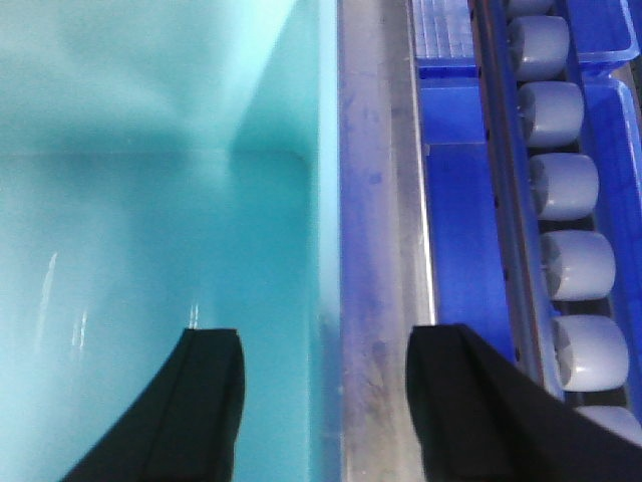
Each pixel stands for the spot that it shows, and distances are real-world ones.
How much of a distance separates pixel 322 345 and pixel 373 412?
10.7cm

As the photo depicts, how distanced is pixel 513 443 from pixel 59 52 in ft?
0.66

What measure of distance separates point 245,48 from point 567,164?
0.458 ft

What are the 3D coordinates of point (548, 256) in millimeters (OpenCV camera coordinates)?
(93, 12, 206)

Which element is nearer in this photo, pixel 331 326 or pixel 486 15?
pixel 331 326

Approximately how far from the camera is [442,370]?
0.319 ft

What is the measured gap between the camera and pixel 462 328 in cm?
10.9

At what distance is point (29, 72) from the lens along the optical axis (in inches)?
7.84

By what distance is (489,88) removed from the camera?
0.24 meters

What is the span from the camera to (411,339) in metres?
0.11

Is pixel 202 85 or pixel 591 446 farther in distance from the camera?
pixel 202 85

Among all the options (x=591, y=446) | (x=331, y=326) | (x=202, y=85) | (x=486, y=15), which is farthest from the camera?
(x=486, y=15)

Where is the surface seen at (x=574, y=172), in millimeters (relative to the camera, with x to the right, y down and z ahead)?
(106, -23, 209)

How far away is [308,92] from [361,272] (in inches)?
3.03

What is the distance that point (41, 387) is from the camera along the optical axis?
20.1 cm

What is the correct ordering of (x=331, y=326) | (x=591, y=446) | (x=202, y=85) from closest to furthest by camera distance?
(x=591, y=446), (x=331, y=326), (x=202, y=85)

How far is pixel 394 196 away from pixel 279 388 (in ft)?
0.32

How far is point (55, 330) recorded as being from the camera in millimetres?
205

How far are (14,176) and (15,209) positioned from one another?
0.01 meters

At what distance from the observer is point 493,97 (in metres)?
0.24

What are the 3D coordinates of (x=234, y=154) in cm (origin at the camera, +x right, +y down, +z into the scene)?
(-3.8, -3.2, 22.1)

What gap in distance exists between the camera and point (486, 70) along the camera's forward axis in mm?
247

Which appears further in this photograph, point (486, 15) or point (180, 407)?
point (486, 15)
